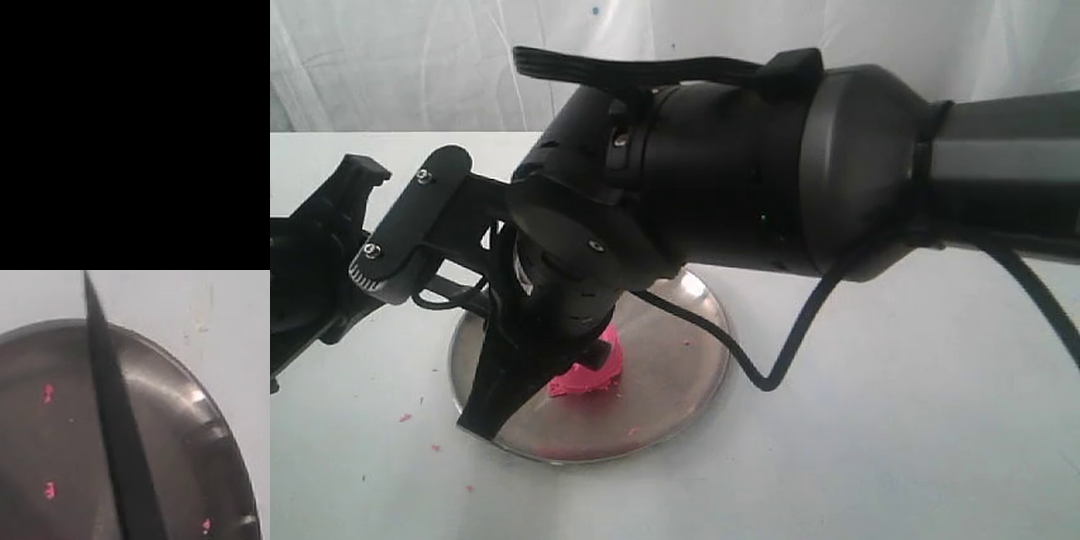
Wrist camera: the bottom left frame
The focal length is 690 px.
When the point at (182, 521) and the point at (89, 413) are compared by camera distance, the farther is the point at (182, 521).
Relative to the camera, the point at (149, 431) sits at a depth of 359 mm.
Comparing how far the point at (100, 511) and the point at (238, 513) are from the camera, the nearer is the point at (100, 511).
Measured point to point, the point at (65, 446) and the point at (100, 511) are 38 mm apart.
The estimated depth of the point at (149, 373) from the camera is 350 mm.
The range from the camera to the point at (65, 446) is 314 mm.
